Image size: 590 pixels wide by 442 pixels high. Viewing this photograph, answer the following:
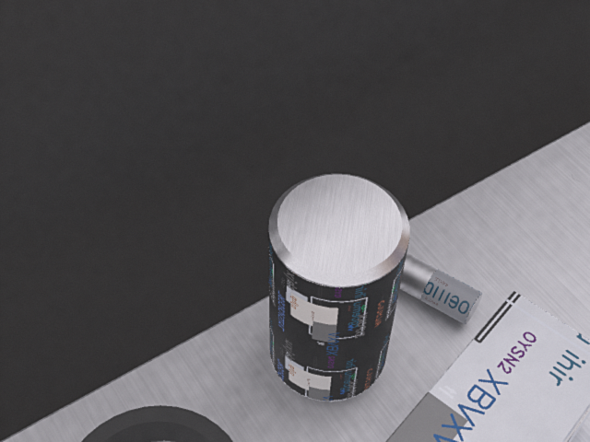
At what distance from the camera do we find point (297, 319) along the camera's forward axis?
0.440 metres

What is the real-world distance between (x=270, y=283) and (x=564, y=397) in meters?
0.149

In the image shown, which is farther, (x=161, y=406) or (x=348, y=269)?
(x=161, y=406)

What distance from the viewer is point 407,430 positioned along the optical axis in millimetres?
415

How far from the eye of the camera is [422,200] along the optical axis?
2.811 ft

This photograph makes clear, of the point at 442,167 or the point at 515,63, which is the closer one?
the point at 515,63

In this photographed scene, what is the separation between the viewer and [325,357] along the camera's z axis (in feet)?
1.506

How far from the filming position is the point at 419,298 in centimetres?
53.4

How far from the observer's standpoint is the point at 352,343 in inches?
17.68

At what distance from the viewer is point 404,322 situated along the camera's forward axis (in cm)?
53.3

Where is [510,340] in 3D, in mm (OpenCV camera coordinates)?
(105, 58, 445)

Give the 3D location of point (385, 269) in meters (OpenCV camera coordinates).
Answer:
(0.041, 0.022, 0.411)

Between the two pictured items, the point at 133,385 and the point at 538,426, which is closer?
the point at 538,426

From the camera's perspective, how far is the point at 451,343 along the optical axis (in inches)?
20.68

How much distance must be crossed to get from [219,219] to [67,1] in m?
0.251

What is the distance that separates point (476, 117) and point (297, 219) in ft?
1.385

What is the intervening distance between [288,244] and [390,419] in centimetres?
13.8
